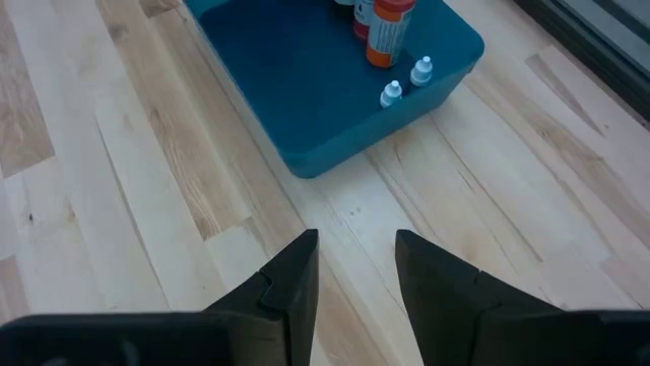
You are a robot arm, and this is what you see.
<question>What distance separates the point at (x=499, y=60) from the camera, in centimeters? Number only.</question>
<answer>33.5</answer>
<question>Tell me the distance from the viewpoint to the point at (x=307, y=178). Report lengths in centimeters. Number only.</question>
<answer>28.7</answer>
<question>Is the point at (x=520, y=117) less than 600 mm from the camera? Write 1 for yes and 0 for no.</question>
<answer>1</answer>
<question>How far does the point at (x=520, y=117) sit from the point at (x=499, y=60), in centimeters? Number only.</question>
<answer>6.8</answer>
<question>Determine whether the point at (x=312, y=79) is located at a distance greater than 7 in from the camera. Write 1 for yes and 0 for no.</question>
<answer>1</answer>
